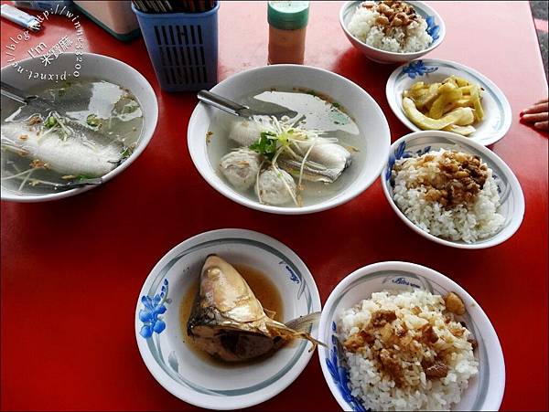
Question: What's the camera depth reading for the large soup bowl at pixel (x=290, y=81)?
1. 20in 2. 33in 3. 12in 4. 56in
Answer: 1

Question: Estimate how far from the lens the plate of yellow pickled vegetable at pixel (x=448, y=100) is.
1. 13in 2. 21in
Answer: 2

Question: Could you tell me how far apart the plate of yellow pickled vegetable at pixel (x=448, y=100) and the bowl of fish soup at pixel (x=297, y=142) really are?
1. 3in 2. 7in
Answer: 2

